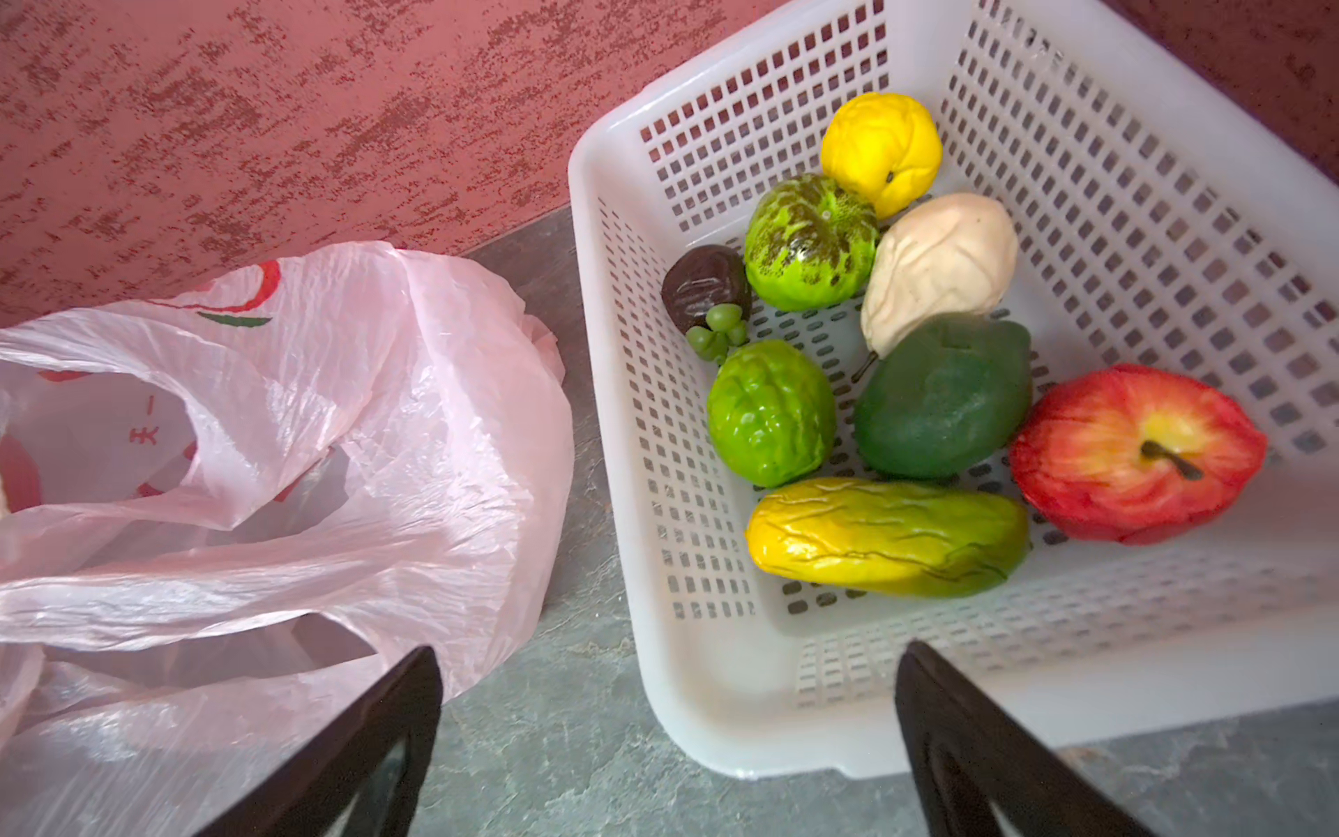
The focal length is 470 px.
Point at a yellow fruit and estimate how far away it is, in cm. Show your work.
Location: (881, 155)
Edges: (839, 109), (930, 186)
Size in pixels = √((930 − 839)² + (186 − 109)²) = 119 px
True size ≈ 7.2 cm
Distance from the camera = focal length × true size / size in pixels = 470 × 7.2 / 119 = 28.4 cm
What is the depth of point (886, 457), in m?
0.23
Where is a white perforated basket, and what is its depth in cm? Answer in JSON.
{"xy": [1178, 222], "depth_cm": 18.9}
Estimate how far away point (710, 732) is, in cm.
16.1
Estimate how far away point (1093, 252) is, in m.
0.23
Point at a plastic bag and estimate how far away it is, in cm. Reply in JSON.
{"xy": [328, 381], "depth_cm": 22.8}
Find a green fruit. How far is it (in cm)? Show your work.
Location: (769, 402)
Edges: (742, 347), (798, 476)
Size in pixels = √((798 − 742)² + (476 − 347)²) = 141 px
True size ≈ 6.8 cm
Distance from the camera = focal length × true size / size in pixels = 470 × 6.8 / 141 = 22.7 cm
